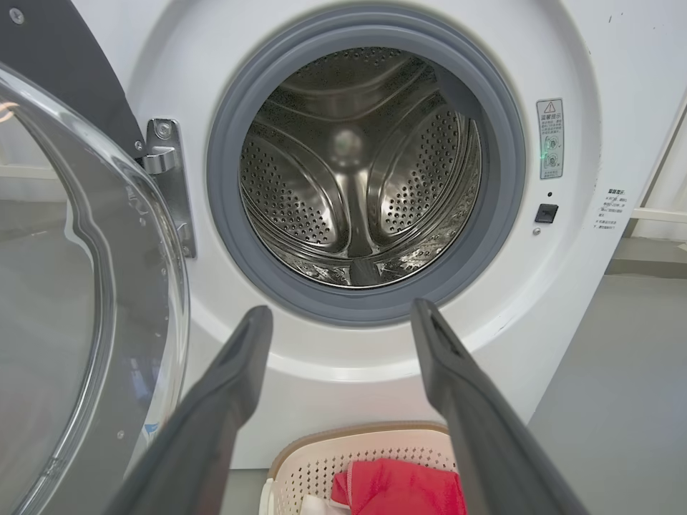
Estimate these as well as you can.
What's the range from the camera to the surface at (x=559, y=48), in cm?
28.2 cm
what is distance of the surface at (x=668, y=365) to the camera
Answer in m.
0.820 m
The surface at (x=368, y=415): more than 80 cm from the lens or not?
Nope
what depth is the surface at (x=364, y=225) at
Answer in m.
0.675 m
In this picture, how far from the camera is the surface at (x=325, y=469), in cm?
47.1 cm
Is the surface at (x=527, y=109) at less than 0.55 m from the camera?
Yep
